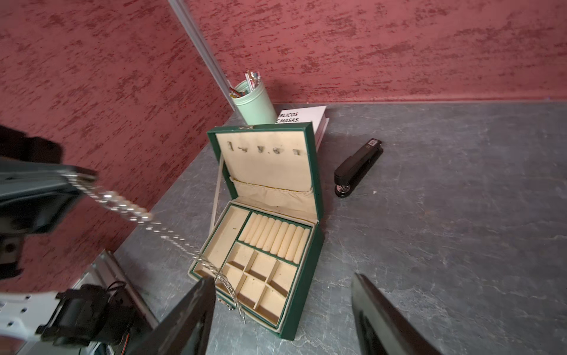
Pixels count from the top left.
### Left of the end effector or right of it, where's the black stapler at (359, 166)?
Right.

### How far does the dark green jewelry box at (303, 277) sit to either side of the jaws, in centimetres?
3.8 cm right.

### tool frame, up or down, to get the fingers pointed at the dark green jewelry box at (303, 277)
Down.

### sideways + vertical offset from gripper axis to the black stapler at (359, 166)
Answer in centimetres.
17.1 cm right and 9.3 cm down.

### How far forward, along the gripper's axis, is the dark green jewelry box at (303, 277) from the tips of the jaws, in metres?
0.166 m.

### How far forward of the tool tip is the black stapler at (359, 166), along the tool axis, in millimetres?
334 mm.

